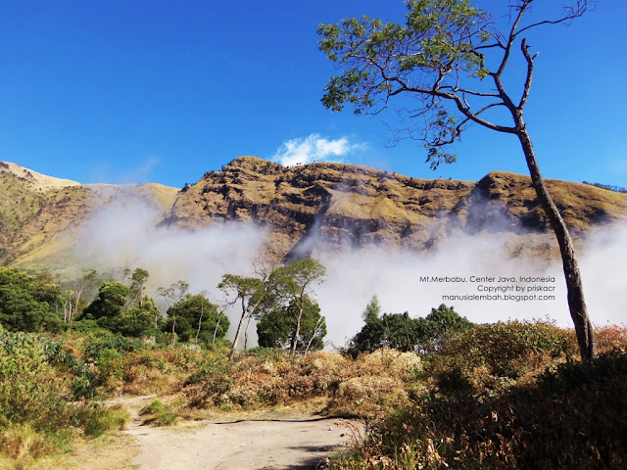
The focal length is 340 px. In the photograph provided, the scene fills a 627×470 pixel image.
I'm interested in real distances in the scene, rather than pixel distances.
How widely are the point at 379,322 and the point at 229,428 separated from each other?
43039 mm

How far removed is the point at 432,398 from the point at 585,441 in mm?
2628

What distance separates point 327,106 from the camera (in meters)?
10.2

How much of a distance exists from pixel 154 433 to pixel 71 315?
70.4 metres

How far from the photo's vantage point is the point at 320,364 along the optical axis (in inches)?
576

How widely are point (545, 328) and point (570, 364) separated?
6.91m

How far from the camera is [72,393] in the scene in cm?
1052

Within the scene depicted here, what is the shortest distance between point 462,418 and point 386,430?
136 centimetres

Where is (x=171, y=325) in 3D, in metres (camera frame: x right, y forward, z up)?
(-24.68, 59.16, -15.80)

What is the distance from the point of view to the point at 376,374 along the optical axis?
520 inches

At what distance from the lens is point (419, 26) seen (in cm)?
908

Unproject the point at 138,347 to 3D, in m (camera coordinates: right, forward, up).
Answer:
(-12.09, 23.45, -7.75)

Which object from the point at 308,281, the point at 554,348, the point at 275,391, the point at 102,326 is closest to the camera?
the point at 554,348

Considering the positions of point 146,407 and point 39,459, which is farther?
point 146,407

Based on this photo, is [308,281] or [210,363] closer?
[210,363]

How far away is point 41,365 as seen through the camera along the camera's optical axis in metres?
7.97

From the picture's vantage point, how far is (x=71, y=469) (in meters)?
6.23

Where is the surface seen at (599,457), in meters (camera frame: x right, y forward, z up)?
(2.42, 2.87, -1.89)

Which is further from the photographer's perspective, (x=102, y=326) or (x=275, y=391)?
(x=102, y=326)

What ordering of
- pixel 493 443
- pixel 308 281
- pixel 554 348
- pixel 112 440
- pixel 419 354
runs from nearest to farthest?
pixel 493 443
pixel 112 440
pixel 554 348
pixel 419 354
pixel 308 281

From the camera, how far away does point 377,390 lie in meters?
11.6

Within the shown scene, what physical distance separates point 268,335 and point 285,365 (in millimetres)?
44000

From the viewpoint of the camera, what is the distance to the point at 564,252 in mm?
7480
